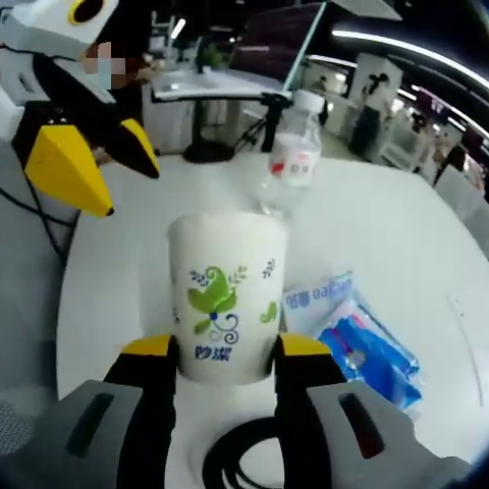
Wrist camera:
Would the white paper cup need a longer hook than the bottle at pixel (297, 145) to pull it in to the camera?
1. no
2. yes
1
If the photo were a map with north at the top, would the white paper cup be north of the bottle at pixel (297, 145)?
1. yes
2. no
2
